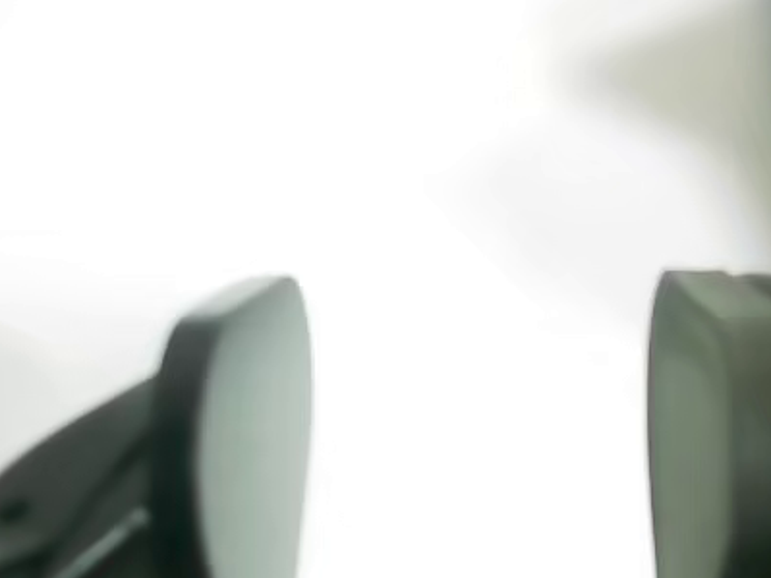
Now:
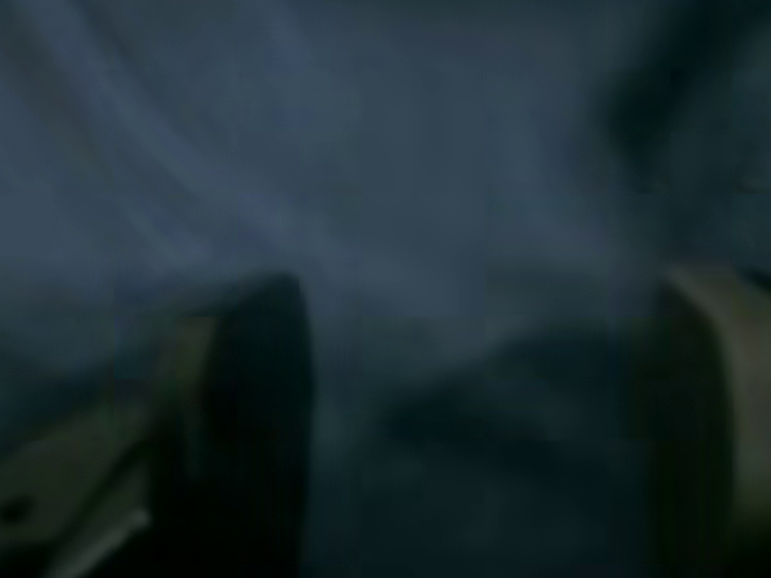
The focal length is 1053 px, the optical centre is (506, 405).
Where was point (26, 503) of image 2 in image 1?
on the gripper
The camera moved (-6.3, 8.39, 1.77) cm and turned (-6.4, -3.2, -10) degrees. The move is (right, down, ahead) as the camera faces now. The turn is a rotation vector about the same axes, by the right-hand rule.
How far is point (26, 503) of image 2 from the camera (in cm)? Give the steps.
In image 1: it moves with the camera, so can't triangulate
Depth: about 8.3 cm
